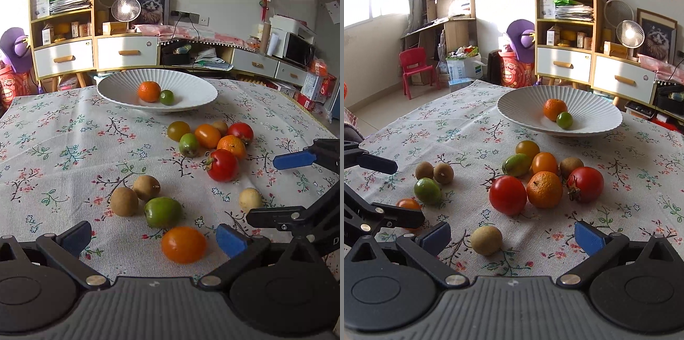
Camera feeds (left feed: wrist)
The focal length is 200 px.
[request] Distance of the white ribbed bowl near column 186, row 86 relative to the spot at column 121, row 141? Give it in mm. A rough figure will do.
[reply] 196 mm
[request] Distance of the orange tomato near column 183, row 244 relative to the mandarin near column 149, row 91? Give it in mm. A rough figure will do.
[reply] 265 mm
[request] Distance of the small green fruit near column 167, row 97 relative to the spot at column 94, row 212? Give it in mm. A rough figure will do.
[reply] 232 mm
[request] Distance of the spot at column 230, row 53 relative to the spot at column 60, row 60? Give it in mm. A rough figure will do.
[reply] 1112 mm
